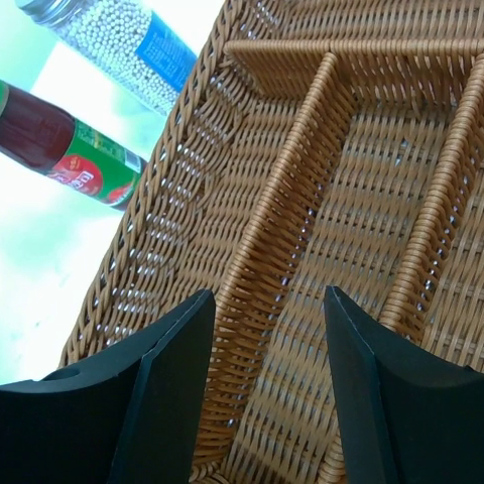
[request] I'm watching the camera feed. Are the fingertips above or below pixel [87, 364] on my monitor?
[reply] Above
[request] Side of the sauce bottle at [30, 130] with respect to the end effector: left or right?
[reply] Left
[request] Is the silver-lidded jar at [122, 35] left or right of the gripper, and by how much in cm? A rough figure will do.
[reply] 10 centimetres to the left
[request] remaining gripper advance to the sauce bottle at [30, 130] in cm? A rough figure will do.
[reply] 16 centimetres
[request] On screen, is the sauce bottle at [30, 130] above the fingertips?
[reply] Yes
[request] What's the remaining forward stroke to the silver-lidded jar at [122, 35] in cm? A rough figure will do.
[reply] 19 centimetres
